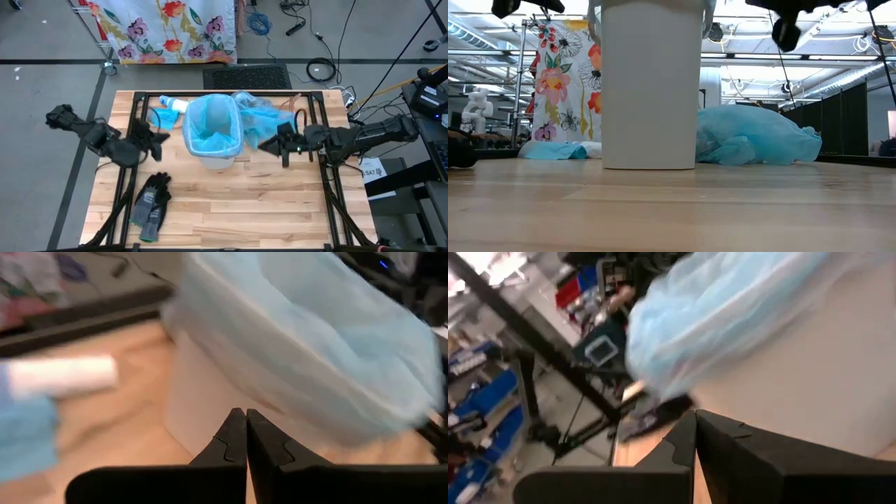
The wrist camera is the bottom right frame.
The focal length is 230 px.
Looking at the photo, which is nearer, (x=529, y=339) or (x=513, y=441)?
(x=529, y=339)

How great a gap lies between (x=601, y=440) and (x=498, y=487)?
3.513 m

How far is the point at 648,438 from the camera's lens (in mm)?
593

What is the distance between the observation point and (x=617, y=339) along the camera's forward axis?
251.1 cm

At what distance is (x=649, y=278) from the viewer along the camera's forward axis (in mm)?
387

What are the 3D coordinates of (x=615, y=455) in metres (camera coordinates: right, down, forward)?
(-0.156, 0.207, 0.619)

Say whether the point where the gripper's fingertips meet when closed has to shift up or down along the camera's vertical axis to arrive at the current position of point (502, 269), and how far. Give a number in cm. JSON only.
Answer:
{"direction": "up", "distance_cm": 211.0}

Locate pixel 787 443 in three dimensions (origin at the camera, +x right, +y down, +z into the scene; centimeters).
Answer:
(3.2, 1.7, 6.2)

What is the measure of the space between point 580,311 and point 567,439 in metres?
1.996

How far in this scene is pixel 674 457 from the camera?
0.209ft

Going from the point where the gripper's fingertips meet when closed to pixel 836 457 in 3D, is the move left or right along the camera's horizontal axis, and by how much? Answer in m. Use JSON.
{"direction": "right", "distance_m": 0.025}

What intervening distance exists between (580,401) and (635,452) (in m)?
3.734

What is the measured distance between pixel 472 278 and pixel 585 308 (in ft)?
6.671

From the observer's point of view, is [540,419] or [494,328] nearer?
[540,419]

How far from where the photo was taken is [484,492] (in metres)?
2.983

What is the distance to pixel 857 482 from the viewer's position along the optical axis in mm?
34

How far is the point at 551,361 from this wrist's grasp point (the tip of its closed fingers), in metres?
0.626

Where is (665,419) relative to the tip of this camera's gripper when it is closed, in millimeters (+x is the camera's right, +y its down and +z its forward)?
(-29, 84, 473)

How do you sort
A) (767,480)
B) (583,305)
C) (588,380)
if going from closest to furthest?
(767,480) → (588,380) → (583,305)

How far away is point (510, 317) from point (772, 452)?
689 mm

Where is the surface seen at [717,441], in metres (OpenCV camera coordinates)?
(0.015, 0.020, 0.072)

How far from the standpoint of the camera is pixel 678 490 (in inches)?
1.54

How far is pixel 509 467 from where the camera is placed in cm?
335.2

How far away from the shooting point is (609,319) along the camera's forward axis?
7.903ft

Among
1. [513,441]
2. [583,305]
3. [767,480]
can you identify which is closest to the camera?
[767,480]

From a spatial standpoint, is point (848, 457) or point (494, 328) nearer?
point (848, 457)

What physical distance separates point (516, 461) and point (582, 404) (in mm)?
1330
